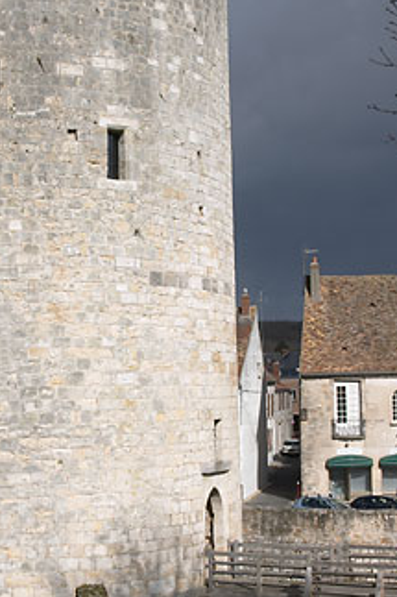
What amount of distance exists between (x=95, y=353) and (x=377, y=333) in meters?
23.3

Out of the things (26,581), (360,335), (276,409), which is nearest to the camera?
(26,581)

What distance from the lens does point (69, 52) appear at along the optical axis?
11607mm

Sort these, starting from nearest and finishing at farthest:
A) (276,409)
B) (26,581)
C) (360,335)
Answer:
(26,581) → (360,335) → (276,409)

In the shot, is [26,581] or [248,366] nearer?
[26,581]

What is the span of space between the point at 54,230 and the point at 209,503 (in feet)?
14.7

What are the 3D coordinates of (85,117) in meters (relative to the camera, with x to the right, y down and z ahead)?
(-1.34, -2.15, 11.59)

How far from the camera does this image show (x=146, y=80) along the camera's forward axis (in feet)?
39.8

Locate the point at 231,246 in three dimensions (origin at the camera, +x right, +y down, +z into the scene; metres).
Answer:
(0.46, -0.73, 13.80)

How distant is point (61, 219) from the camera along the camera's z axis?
1134cm

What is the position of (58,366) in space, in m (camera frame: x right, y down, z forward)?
(-1.63, 0.79, 11.18)

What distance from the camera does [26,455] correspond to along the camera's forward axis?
10.9m

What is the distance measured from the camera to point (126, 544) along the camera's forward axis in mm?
11387

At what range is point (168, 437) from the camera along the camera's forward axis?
12.0 metres

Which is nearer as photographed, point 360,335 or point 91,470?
point 91,470

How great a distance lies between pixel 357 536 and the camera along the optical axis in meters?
21.5

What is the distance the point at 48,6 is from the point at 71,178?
2071mm

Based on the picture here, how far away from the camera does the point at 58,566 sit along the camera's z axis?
1090cm

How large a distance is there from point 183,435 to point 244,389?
2292 cm

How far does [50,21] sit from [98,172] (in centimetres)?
187

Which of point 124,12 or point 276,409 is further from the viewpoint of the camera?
point 276,409

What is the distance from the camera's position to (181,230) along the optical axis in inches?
489

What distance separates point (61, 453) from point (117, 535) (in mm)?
1192
